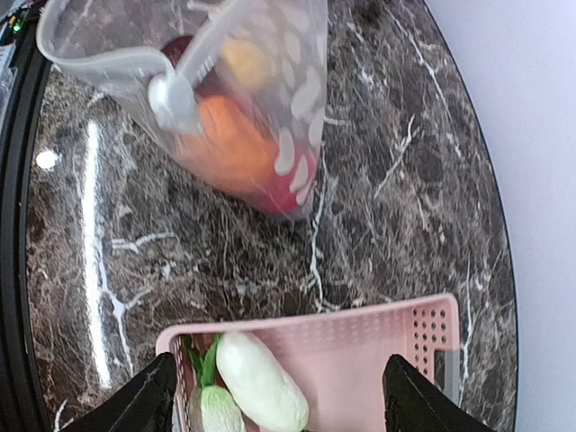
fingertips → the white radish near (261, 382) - 188 mm.
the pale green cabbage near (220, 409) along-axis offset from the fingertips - 78 mm.
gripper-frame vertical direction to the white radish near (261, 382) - Down.
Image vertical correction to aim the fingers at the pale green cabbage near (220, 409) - Down.
